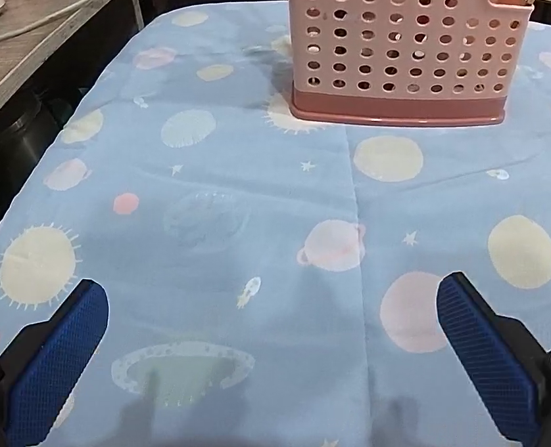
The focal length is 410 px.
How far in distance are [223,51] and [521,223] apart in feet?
1.057

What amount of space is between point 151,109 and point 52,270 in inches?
6.65

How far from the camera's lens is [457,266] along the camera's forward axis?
225 millimetres

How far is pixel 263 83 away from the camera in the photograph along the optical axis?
0.347 meters

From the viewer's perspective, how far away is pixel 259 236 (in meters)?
0.248

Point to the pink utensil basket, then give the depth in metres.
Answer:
(406, 43), 0.251 metres

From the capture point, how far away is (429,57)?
0.257 metres

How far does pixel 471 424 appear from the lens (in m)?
0.170

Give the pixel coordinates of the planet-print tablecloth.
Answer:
(268,194)

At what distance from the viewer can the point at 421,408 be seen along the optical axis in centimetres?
17.9

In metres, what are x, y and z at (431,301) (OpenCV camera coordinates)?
(0.087, 0.046, 0.214)

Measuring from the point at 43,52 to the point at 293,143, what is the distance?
259mm

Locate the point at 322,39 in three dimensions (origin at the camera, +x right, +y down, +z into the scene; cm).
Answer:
(3.4, -12.8, 26.1)

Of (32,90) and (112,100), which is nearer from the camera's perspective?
(112,100)

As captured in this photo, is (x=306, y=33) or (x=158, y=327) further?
(x=306, y=33)

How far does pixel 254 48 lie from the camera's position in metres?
0.388

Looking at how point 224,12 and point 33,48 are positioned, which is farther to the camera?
point 224,12

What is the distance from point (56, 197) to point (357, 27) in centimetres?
25.3

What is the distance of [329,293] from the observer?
223 millimetres
